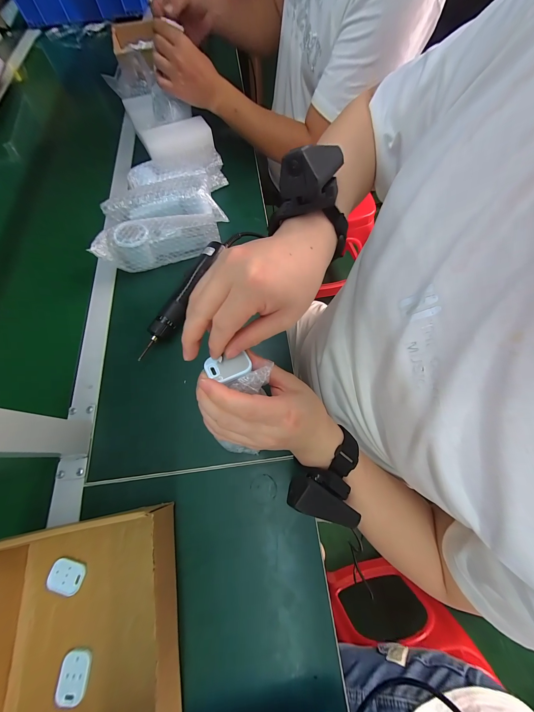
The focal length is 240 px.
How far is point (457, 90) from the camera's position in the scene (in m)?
0.190

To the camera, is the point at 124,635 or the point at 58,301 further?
the point at 58,301

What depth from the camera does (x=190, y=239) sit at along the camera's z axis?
1.386 feet

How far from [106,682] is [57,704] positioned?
0.050m

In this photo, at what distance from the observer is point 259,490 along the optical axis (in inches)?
12.24

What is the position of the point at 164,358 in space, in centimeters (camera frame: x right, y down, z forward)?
(-16.8, 0.4, 40.2)

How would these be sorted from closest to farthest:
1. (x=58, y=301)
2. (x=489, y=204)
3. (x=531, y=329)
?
(x=531, y=329)
(x=489, y=204)
(x=58, y=301)

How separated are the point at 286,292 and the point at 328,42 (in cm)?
59.8

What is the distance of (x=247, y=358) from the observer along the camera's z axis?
0.217 meters

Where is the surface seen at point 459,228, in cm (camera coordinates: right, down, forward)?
(14.2, -9.4, 18.1)

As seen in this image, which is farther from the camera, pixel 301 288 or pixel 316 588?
pixel 316 588

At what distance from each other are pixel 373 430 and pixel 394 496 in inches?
3.36

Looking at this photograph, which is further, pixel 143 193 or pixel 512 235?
pixel 143 193

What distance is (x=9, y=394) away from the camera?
39.5 cm

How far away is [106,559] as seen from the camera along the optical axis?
0.296m

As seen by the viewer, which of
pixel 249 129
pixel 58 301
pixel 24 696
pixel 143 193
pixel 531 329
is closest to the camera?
pixel 531 329

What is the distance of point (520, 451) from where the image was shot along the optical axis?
0.151m

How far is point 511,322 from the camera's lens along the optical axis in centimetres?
15.0

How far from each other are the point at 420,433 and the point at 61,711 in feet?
1.464

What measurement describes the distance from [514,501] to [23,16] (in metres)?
2.132

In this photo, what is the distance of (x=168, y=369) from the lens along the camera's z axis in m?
0.399

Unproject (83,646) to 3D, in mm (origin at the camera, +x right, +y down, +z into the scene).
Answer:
(-199, 315, 265)

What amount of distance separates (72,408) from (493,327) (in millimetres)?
492
